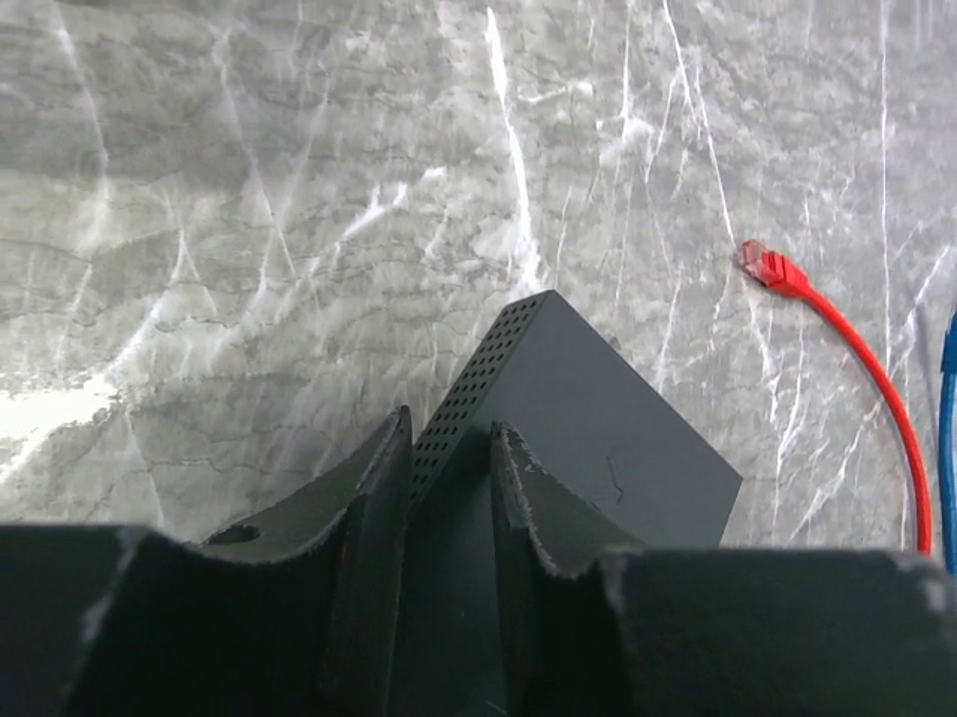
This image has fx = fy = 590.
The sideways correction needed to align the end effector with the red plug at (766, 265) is 5.3 inches to the right.
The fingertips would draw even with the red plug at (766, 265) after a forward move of 4.7 inches.
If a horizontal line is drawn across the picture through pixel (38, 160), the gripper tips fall below it.
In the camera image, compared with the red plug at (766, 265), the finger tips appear lower.
